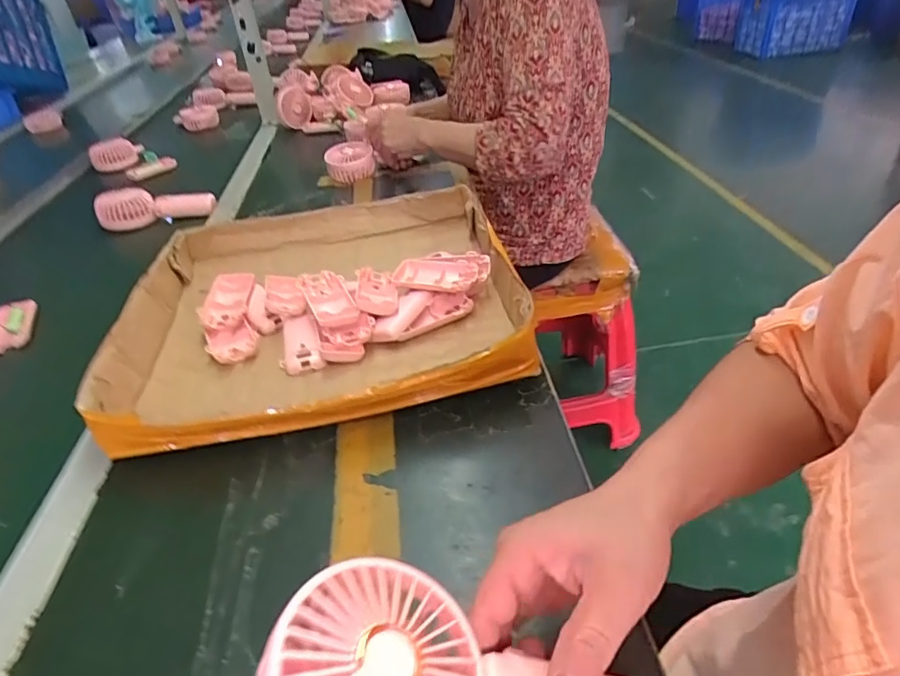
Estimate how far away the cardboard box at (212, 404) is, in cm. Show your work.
Edges: (83, 376), (532, 301)
Actual size ≈ 50.3 cm
Size in pixels = sqrt((532 - 83)^2 + (376 - 301)^2) = 455 px
Focal length ≈ 540 px
Distance from the camera = focal length * actual size / size in pixels = 540 * 50.3 / 455 = 59.7 cm
